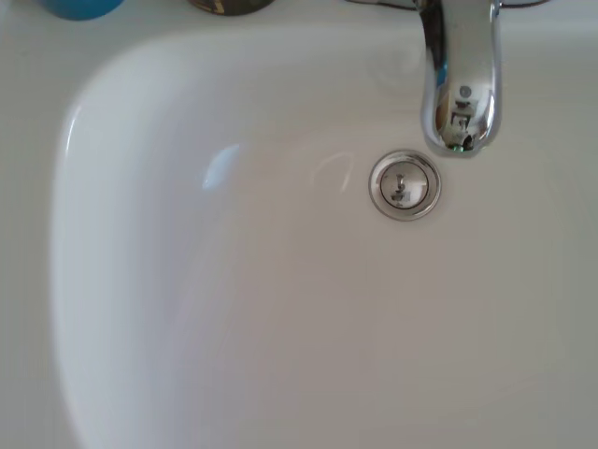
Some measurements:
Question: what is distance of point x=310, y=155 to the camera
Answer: 18.3 inches.

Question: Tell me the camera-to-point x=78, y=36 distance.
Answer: 17.0 inches.

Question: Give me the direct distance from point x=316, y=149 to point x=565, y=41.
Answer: 8.3 inches.

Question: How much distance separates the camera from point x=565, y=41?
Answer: 17.4 inches.

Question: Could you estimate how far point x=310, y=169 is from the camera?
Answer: 18.3 inches.

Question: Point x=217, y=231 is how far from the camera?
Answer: 18.2 inches.

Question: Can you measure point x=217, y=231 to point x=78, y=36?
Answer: 7.2 inches.

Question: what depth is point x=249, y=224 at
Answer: 18.2 inches.

